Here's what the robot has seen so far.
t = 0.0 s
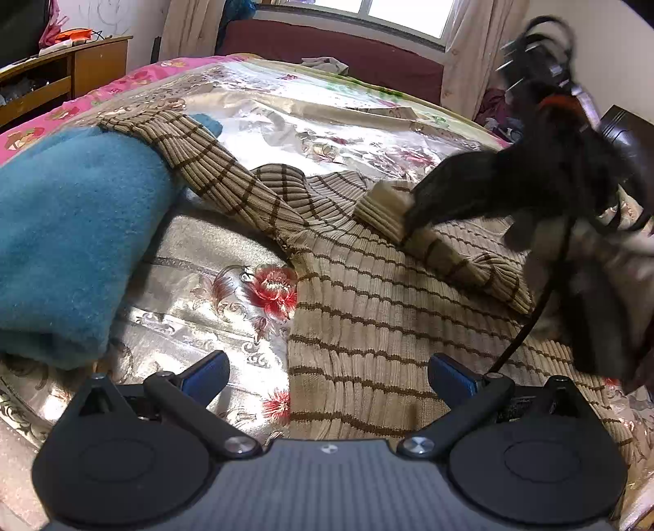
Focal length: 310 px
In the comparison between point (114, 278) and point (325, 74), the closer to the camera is point (114, 278).
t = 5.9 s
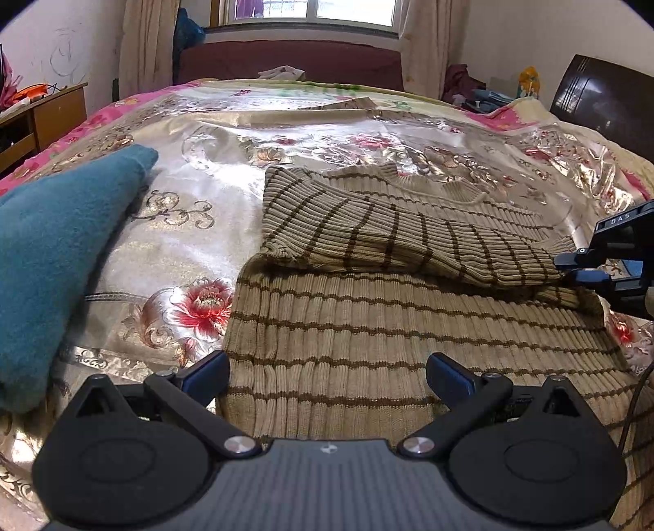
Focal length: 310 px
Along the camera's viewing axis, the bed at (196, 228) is 25.7 centimeters out.
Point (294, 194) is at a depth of 26.9 centimeters.
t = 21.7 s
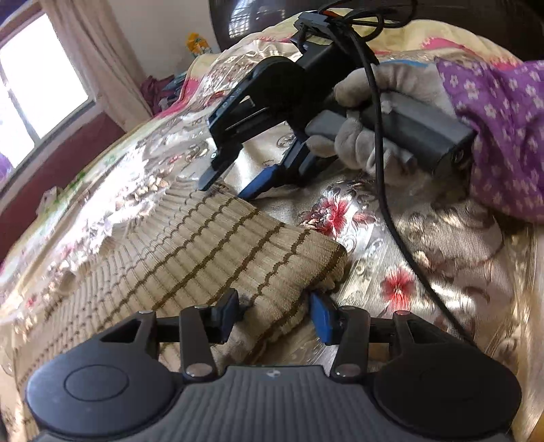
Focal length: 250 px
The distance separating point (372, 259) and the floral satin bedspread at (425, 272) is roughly 3.9 centimeters.
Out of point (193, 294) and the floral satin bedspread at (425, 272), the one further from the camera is point (193, 294).
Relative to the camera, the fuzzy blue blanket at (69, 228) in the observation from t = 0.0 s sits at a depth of 12.8 centimeters.
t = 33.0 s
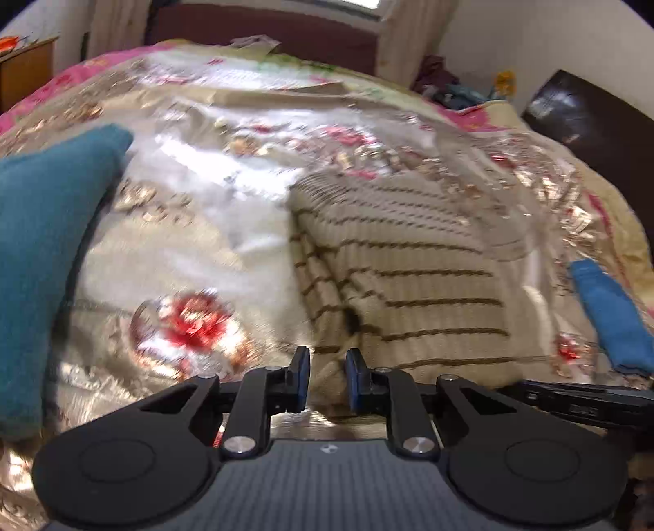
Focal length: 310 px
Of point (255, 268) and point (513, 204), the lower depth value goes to point (255, 268).
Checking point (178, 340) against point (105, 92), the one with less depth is point (178, 340).
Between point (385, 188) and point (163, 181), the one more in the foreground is point (163, 181).
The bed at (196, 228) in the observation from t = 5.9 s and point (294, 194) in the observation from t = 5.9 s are 9.6 centimeters apart.
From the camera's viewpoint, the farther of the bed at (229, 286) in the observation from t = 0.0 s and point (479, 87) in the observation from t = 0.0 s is point (479, 87) in the observation from t = 0.0 s.
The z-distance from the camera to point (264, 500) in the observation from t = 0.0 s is 4.4 centimeters.
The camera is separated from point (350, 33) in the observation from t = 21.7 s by 12.4 centimeters.
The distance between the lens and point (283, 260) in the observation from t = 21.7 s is 17.5 centimeters.
